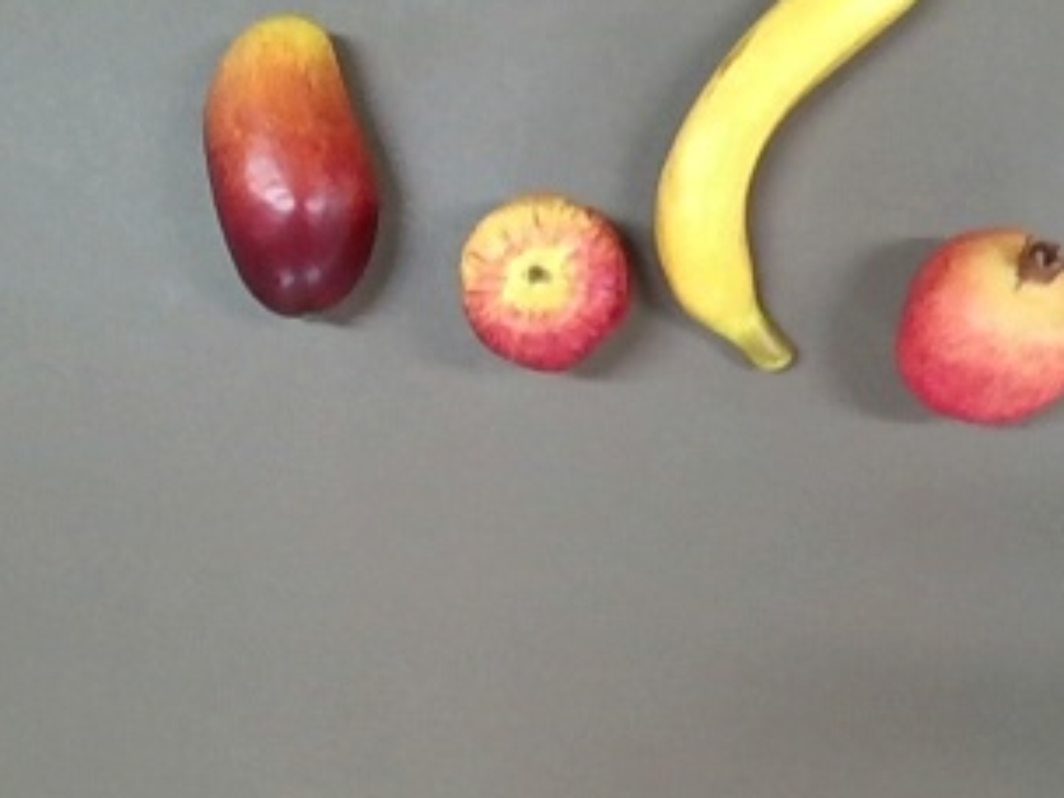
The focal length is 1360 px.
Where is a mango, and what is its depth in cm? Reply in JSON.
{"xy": [295, 166], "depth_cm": 54.1}
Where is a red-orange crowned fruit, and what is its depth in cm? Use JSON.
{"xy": [995, 327], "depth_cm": 52.3}
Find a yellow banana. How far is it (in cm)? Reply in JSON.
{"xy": [754, 131], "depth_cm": 55.3}
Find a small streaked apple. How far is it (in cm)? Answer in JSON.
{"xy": [547, 281], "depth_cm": 53.7}
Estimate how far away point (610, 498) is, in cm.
61.3
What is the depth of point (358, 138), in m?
0.561
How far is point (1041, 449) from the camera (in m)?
0.603
